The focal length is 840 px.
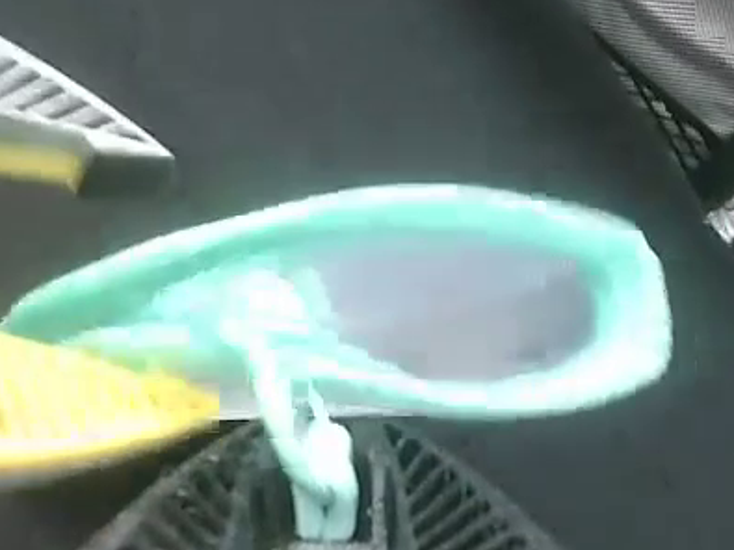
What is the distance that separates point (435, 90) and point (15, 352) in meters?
0.379

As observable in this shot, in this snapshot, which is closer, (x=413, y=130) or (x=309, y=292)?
(x=309, y=292)

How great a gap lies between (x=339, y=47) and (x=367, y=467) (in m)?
0.373

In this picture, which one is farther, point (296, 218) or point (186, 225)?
point (186, 225)

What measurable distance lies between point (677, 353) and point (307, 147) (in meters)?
0.232

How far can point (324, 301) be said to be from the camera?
0.492 feet

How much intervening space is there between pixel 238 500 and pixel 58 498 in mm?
226

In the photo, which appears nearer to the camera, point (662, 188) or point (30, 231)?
point (30, 231)

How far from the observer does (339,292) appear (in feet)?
0.495

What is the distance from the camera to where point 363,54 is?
46.9 centimetres

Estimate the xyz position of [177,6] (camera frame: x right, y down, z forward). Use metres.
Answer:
(-0.095, -0.135, 0.433)

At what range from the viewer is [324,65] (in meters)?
0.455

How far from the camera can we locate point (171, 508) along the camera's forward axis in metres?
0.106

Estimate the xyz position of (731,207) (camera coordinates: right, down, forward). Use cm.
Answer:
(27.6, -5.1, 63.7)

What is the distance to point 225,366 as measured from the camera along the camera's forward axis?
0.465 feet

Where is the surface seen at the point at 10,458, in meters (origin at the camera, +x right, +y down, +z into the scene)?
(-0.051, 0.026, 0.121)

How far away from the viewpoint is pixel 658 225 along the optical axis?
0.506 metres

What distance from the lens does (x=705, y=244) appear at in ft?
1.689

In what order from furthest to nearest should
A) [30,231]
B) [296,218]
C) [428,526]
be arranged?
[30,231] → [296,218] → [428,526]

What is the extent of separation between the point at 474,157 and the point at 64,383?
1.188 ft

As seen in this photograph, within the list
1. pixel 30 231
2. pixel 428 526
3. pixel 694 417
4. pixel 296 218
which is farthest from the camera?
pixel 694 417

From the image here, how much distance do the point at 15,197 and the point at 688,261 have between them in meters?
0.368

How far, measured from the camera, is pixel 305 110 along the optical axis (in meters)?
0.436
